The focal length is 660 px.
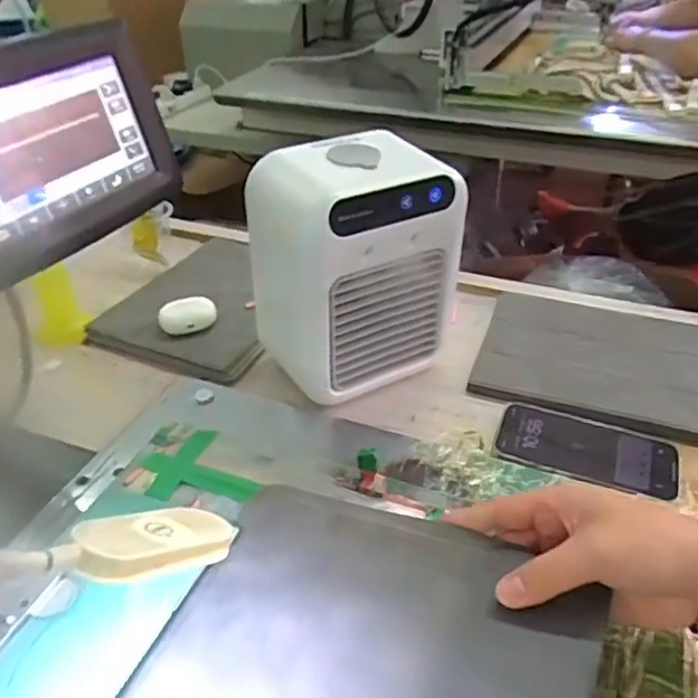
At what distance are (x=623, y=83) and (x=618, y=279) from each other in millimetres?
405

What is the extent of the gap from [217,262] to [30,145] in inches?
13.26

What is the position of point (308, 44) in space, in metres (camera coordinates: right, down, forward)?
(-0.104, -0.778, 1.694)

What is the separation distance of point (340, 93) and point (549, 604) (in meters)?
1.226

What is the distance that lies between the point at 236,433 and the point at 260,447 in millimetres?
30

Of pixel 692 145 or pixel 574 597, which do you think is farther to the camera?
pixel 692 145

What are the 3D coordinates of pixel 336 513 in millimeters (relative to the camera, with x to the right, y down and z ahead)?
(-9, 118, 475)

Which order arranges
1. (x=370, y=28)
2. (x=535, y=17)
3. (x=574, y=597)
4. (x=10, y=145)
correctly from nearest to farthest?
(x=574, y=597) → (x=10, y=145) → (x=370, y=28) → (x=535, y=17)

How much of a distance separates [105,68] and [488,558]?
43.8 cm

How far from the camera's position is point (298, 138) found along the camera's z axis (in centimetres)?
140.1

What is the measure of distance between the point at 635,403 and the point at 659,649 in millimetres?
242

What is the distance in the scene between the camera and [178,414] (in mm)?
591

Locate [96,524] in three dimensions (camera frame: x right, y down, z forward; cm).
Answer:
(-10.3, 7.1, 27.0)

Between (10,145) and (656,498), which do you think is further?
(656,498)

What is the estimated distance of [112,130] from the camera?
49.8 cm

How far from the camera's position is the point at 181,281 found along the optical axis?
0.748 meters

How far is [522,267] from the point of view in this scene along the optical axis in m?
1.513

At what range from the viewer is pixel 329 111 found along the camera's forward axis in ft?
4.119

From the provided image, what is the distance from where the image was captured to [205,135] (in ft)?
4.884

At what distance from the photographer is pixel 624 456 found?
21.88 inches

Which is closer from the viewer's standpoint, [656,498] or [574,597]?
[574,597]

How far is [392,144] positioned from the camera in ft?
1.870

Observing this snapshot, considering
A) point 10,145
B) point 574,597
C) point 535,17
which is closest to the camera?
point 574,597
